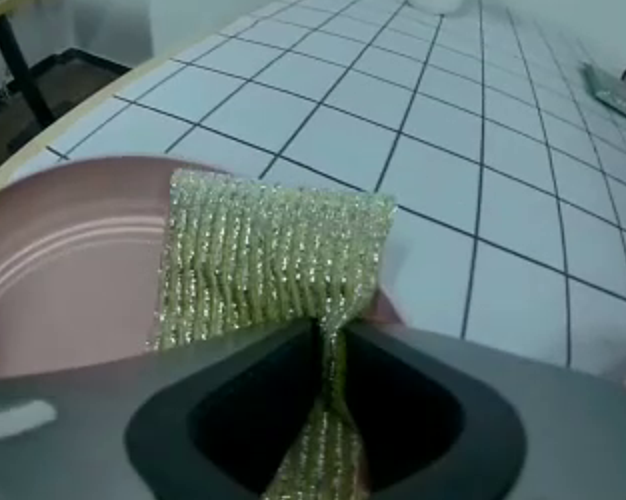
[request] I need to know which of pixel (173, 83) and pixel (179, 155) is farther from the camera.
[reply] I'd go with pixel (173, 83).
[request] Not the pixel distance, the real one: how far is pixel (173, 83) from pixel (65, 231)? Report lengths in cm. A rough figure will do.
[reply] approx 15 cm
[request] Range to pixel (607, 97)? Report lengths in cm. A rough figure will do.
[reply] About 27 cm.
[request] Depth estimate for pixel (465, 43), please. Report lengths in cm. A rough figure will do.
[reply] It's roughly 31 cm from the lens.
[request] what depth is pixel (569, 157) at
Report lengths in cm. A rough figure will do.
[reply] I'd estimate 21 cm.
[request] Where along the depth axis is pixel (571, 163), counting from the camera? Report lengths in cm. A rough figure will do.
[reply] I'd estimate 21 cm.
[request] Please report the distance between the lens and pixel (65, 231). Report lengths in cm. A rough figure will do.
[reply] Maybe 14 cm.
